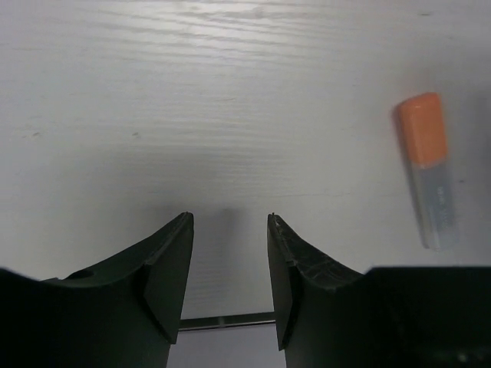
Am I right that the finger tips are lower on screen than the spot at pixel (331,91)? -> Yes.
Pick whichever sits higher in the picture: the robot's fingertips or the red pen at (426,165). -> In the picture, the red pen at (426,165) appears higher than the robot's fingertips.
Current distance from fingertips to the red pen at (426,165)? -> Distance is 13.8cm.
